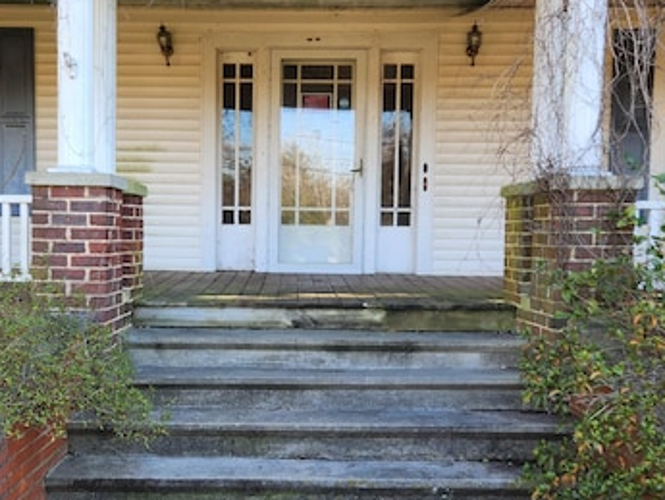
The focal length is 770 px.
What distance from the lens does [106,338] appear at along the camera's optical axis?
3.56 meters

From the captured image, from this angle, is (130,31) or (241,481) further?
(130,31)

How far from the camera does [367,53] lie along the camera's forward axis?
6.98 m

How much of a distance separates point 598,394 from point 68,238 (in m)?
2.71

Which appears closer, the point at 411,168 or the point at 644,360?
the point at 644,360

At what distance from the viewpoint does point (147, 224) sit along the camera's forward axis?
22.6ft

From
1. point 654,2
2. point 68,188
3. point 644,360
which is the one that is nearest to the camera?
point 644,360

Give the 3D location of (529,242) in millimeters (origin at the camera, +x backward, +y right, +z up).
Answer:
(-4628, 1132, 39)

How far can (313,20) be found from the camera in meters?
6.88

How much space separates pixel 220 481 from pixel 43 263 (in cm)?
163

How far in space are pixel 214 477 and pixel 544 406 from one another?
1642mm

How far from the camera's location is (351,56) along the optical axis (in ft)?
23.0

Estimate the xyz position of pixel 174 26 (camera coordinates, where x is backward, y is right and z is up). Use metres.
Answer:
(-6.83, -1.42, 2.00)

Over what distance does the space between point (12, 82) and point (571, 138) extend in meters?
4.72

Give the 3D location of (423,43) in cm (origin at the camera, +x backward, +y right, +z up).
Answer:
(-697, 78, 181)

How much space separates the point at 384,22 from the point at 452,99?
0.90 metres

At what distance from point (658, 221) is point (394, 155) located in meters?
2.90

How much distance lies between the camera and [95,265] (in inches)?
159

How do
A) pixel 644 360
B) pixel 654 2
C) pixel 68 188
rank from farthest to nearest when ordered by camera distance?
pixel 654 2 → pixel 68 188 → pixel 644 360

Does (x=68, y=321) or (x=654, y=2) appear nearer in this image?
(x=68, y=321)

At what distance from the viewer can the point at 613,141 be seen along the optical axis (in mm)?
6160

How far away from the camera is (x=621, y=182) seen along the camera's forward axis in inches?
165

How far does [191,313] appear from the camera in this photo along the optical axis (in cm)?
460
